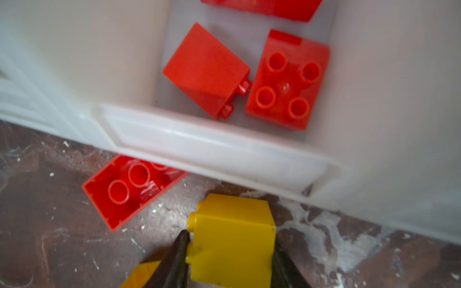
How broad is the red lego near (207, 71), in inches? around 1.6 inches
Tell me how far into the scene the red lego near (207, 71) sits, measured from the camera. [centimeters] around 8.8 centimeters
